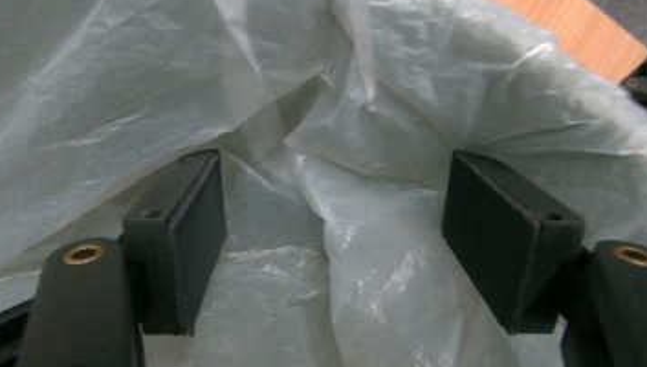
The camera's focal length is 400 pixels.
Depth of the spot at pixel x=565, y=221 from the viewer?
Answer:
About 75 mm.
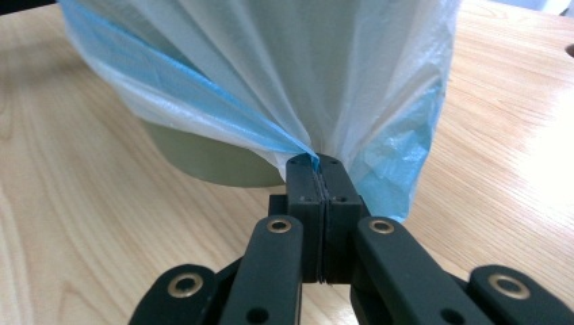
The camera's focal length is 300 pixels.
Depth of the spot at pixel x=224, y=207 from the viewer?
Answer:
About 159 mm.
